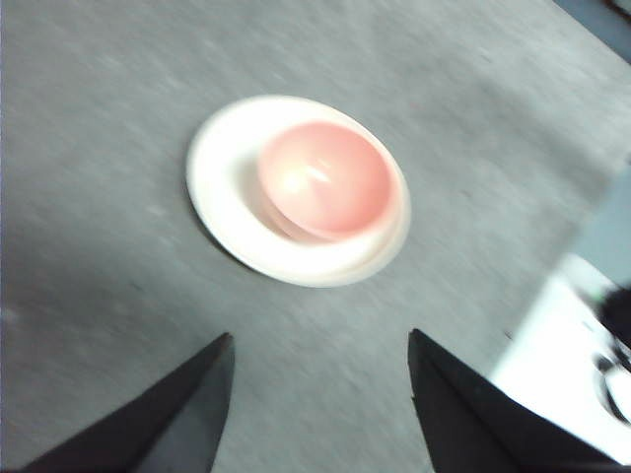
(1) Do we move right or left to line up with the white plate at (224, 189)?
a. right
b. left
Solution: b
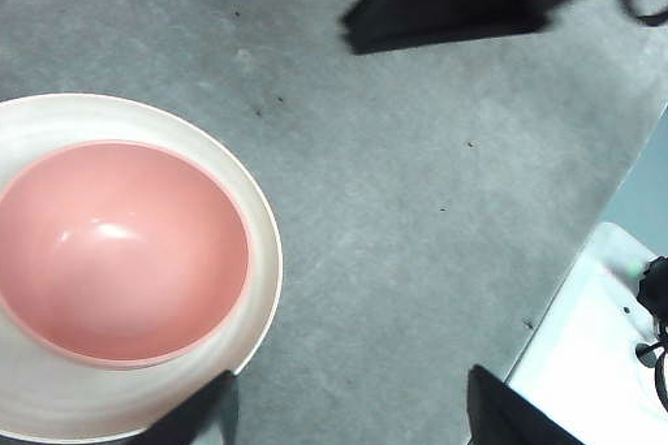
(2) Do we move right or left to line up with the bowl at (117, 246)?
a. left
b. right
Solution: a
